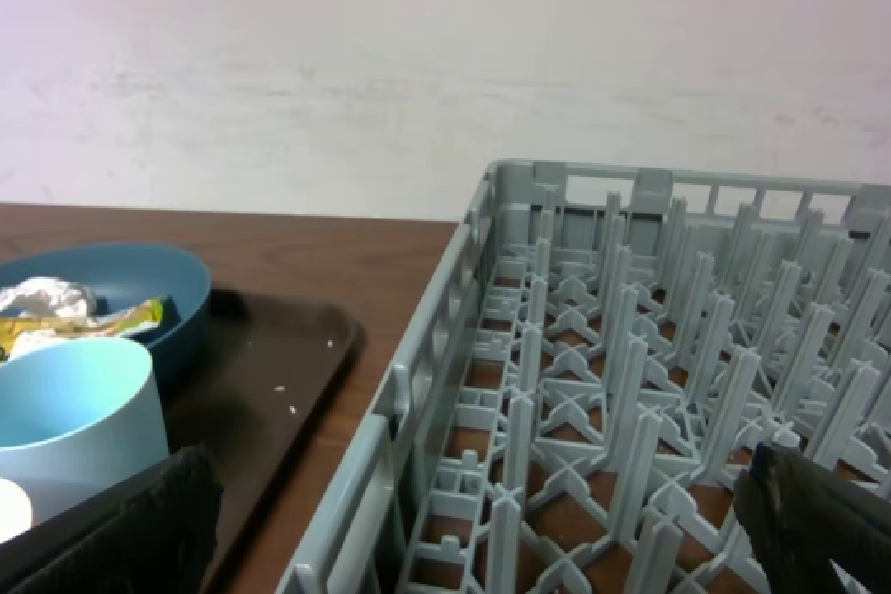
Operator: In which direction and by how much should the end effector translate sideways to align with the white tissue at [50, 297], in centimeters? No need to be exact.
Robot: 31 centimetres left
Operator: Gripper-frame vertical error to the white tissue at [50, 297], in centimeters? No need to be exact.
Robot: 9 centimetres down
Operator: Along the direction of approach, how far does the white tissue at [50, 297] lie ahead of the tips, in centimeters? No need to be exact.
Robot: 28 centimetres
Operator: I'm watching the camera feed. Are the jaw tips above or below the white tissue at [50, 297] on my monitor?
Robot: below
